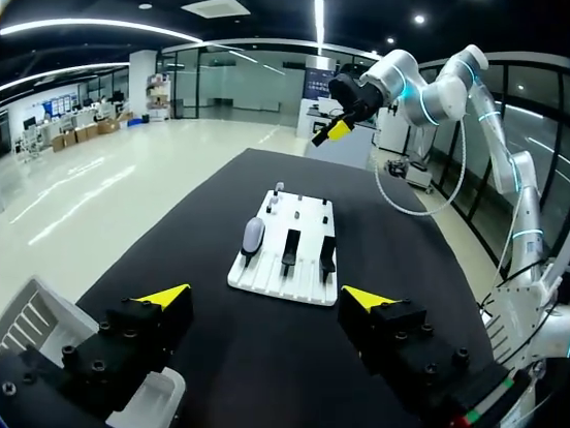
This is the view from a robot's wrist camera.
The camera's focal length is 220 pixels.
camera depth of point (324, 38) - 129.7in
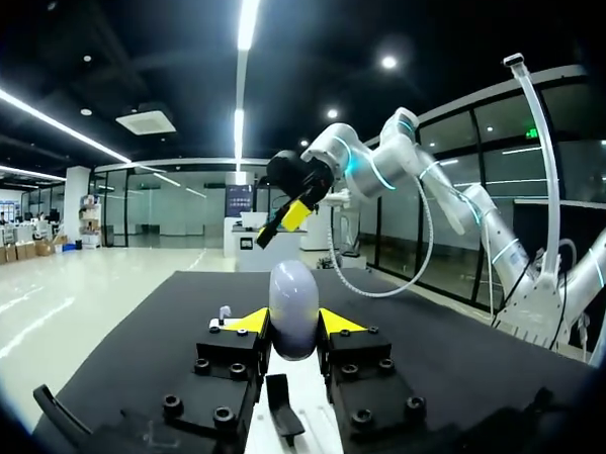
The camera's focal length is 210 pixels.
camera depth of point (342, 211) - 132.3in
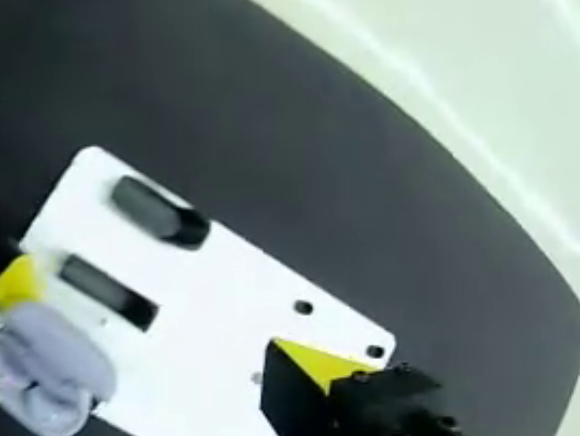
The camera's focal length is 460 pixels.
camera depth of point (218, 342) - 12.3in
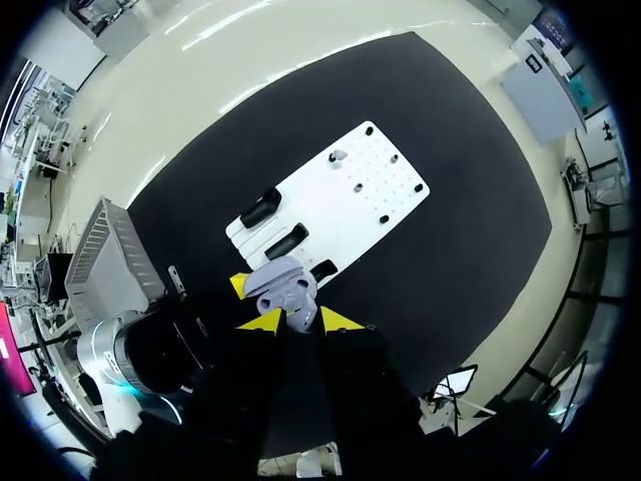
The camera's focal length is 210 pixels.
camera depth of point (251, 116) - 12.9in
